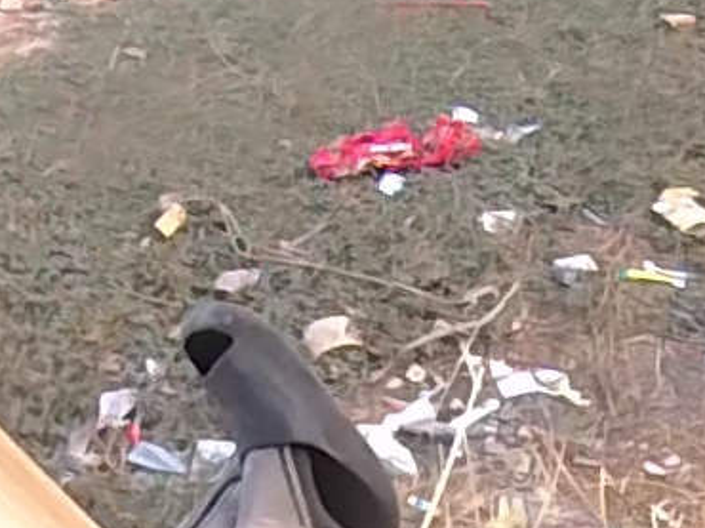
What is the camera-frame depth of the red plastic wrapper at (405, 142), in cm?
178.2
